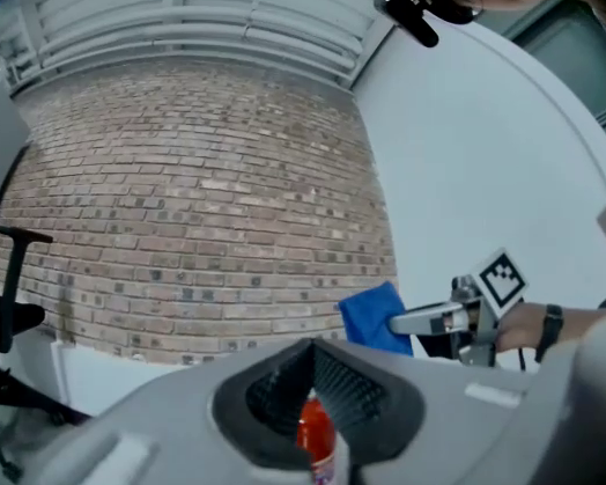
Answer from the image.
Point to the brick wall, then give the depth in centimeters.
<194, 215>, 49.8 cm
